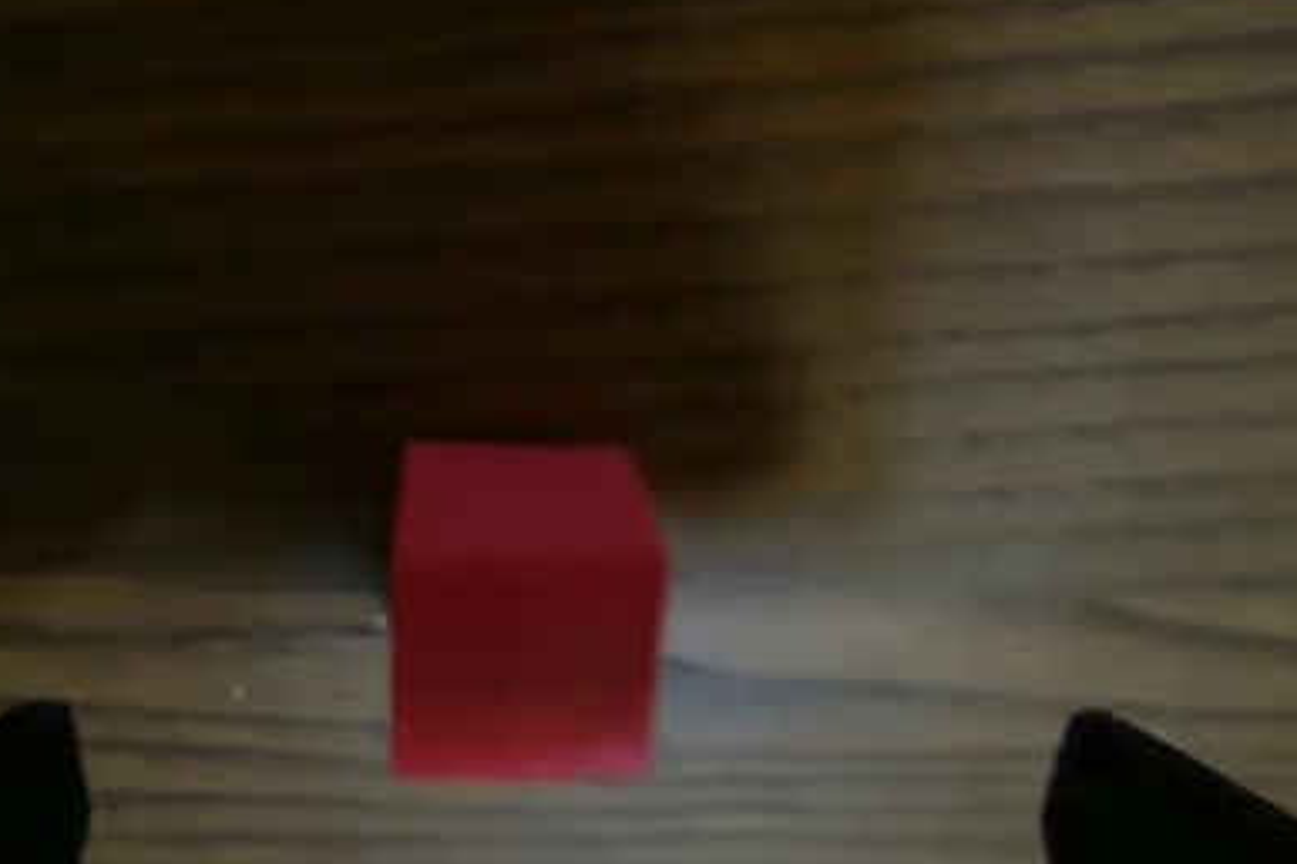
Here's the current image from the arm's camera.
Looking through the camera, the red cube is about ten centimetres away.
